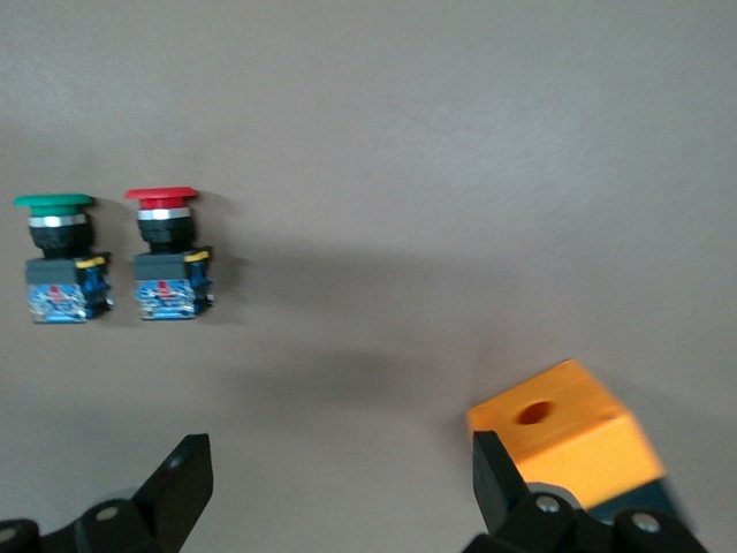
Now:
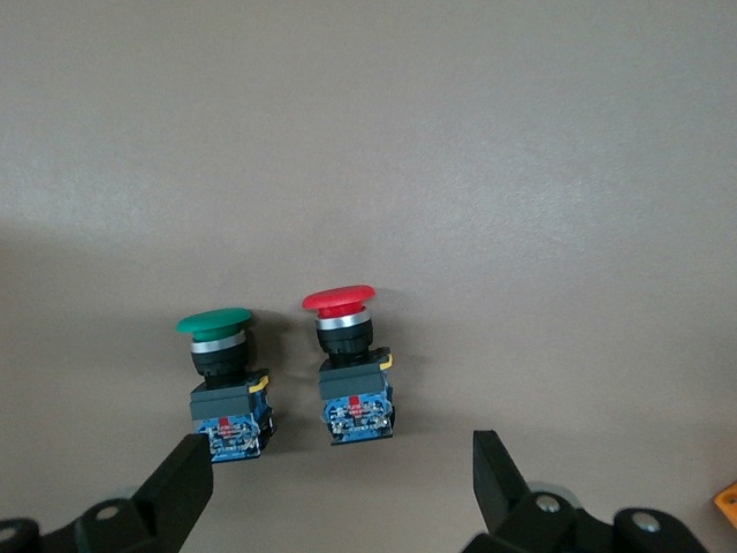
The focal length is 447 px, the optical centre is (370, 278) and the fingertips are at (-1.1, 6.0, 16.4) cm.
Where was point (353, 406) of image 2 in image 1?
[161, 289]
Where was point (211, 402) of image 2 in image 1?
[43, 271]
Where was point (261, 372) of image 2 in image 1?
[102, 254]
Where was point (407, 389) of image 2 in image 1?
[225, 286]
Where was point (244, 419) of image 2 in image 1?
[72, 289]
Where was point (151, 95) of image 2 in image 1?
out of view
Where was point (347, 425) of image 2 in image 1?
[155, 305]
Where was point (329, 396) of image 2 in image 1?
[141, 278]
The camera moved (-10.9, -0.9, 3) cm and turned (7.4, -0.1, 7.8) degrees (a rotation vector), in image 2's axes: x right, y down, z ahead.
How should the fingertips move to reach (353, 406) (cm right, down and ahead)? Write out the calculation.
Same point in image 1: (161, 289)
Lens distortion: small
Corrected for the turn = (161, 289) rotated by (-7.4, 0.1, -7.8) degrees = (166, 376)
Parallax in x = 166 − 353 = -187 px
Pixels from centre = 166 − 370 = -204 px
Depth = (focal length × move right − pixels from centre × move ahead) ÷ parallax = (447 × (-10.9) − (-204) × 3) ÷ (-187) = (-4872.3 − (-612)) ÷ (-187) = -4260.3 ÷ (-187) = 22.8 cm
Right of the camera = (x − centre x) × depth ÷ focal length = (353 − 370) × 22.8 ÷ 447 = -0.9 cm
Down from the camera = (y − centre y) × depth ÷ focal length = (406 − 278) × 22.8 ÷ 447 = 6.5 cm
From the fingertips = (right, down, depth) − fingertips = (-0.9, 6.5, 22.8) − (-1.1, 6.0, 16.4) = (0.2, 0.5, 6.4) cm
Between the fingers? no
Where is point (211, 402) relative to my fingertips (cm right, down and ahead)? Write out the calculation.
Same point in image 1: (43, 271)
Lens distortion: small
Corrected for the turn = (43, 271) rotated by (-7.4, 0.1, -7.8) degrees = (46, 374)
Parallax in x = 46 − 211 = -165 px
Pixels from centre = 46 − 370 = -324 px
Depth = (focal length × move right − pixels from centre × move ahead) ÷ parallax = (447 × (-10.9) − (-324) × 3) ÷ (-165) = (-4872.3 − (-972)) ÷ (-165) = -3900.3 ÷ (-165) = 23.6 cm
Right of the camera = (x − centre x) × depth ÷ focal length = (211 − 370) × 23.6 ÷ 447 = -8.4 cm
Down from the camera = (y − centre y) × depth ÷ focal length = (402 − 278) × 23.6 ÷ 447 = 6.5 cm
From the fingertips = (right, down, depth) − fingertips = (-8.4, 6.5, 23.6) − (-1.1, 6.0, 16.4) = (-7.3, 0.5, 7.2) cm
Between the fingers? no
